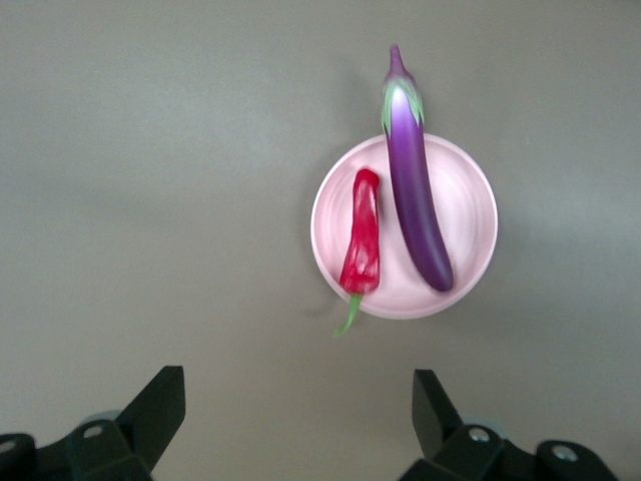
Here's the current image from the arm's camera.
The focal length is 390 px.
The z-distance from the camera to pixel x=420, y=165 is 36.9 cm.
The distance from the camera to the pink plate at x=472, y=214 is 41.8 cm.
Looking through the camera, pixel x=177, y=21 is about 41.8 cm away.
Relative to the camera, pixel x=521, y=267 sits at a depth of 44.1 cm.
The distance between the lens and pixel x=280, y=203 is 44.6 cm.
